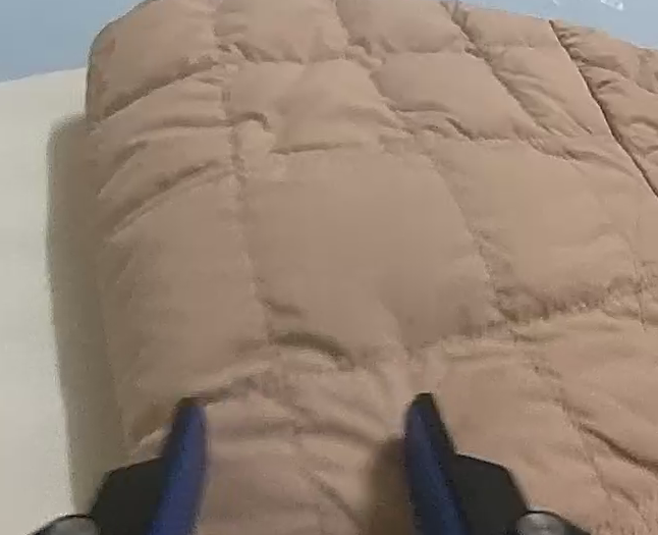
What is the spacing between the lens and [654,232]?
0.185 metres

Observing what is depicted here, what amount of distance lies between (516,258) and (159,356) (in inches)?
3.93

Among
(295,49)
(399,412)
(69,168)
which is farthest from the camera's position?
(69,168)

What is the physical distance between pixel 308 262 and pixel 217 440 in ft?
0.170

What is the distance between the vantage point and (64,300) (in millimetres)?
216

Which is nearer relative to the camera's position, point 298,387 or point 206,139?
point 298,387

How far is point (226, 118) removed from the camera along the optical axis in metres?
0.188

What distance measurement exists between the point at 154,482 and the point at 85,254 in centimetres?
15.9

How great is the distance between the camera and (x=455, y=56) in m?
0.227

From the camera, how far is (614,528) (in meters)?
0.125

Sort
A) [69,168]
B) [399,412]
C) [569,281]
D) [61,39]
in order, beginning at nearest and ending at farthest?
[399,412]
[569,281]
[69,168]
[61,39]

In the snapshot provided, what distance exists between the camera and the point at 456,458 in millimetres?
103

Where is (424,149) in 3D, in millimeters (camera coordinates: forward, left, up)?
(192, -30, 37)

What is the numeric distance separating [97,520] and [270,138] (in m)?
0.132

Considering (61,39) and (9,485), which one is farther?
(61,39)

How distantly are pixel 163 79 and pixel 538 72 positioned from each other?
14.1cm

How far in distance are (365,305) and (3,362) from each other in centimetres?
13.0

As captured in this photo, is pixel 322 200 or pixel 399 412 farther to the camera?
pixel 322 200

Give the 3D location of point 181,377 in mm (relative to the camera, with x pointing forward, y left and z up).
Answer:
(151, 37, -28)

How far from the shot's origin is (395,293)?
0.525 ft

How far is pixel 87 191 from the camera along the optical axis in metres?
0.252

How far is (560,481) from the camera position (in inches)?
5.16

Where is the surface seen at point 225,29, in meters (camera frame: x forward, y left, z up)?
(0.209, 0.036, 0.085)
